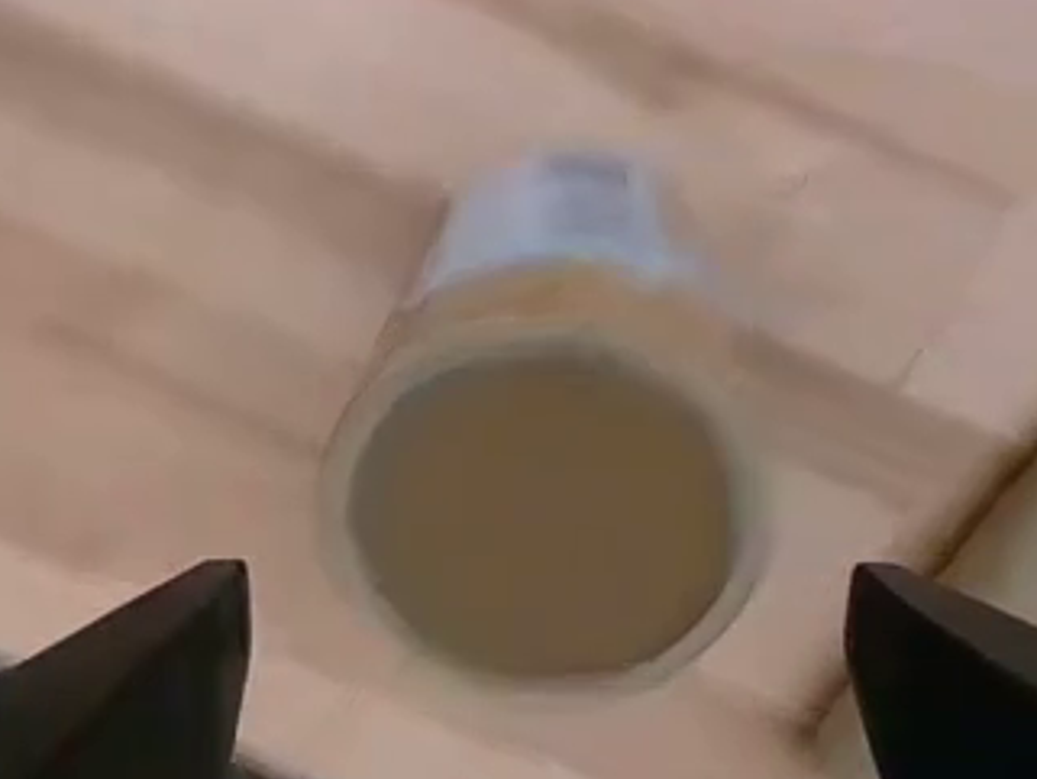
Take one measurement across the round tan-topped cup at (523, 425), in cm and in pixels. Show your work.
Actual size ~ 4.9 cm
Endpoints: (334, 439), (733, 411)
Apparent size = sqrt((733 - 334)**2 + (439 - 411)**2) = 400 px
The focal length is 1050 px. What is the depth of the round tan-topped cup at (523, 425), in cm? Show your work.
Depth = focal length * actual size / apparent size = 1050 * 4.9 / 400 = 12.9 cm
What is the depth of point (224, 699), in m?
0.10
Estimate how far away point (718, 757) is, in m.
0.29
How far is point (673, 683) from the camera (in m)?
0.28
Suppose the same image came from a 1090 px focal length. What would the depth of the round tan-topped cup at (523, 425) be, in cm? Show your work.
Depth = focal length * actual size / apparent size = 1090 * 4.9 / 400 = 13.4 cm
